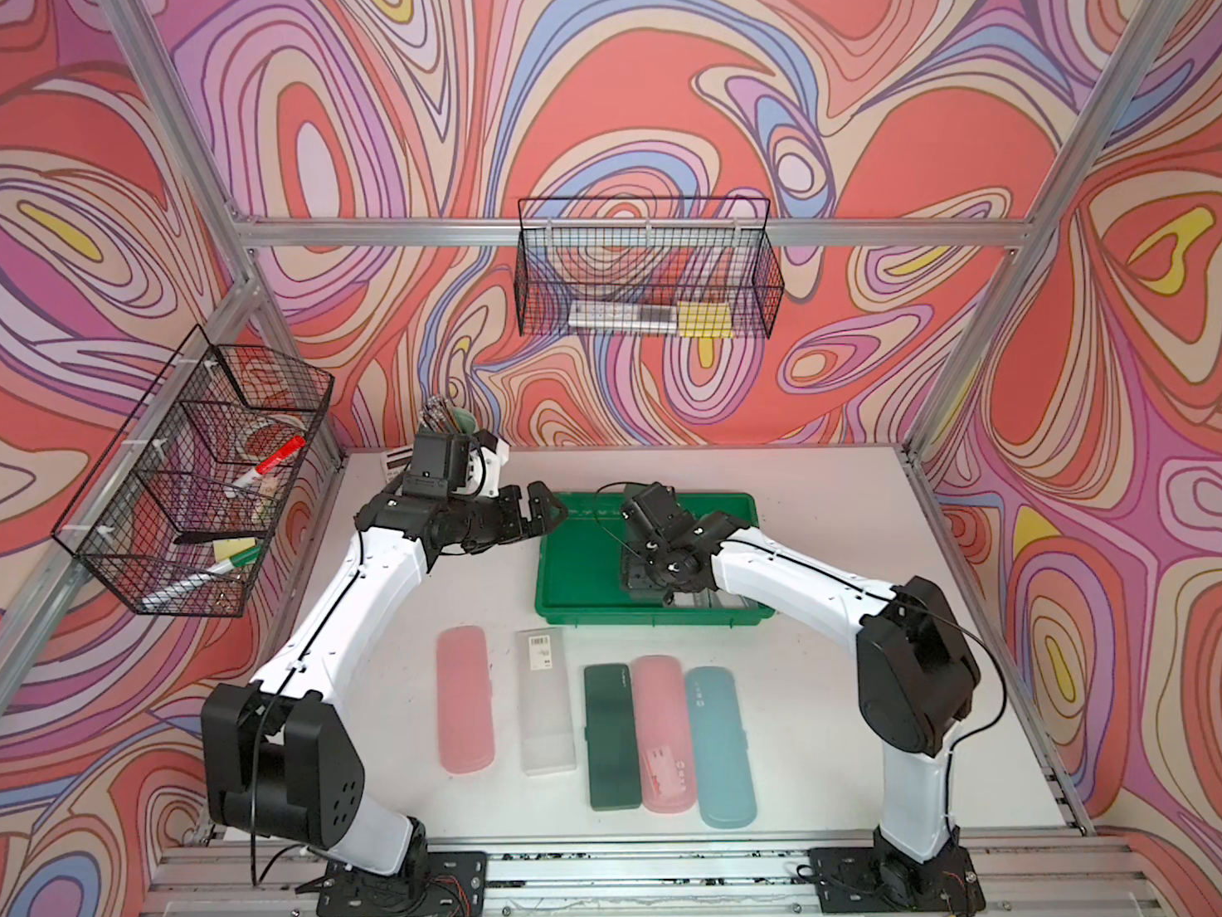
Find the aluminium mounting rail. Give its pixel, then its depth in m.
(1057, 878), 0.770 m
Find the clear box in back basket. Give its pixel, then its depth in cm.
(614, 317), 83.5 cm
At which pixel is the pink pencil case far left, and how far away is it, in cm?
(464, 696), 90.3 cm
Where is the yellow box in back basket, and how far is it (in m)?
(716, 319), 0.938 m
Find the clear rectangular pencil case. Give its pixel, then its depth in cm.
(543, 676), 91.4 cm
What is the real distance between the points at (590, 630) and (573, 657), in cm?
5.1
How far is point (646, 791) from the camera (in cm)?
81.3
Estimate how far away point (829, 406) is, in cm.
119.6
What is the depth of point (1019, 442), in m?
0.960
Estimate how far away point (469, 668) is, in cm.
94.0
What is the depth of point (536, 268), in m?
0.985
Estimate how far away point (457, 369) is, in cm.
112.7
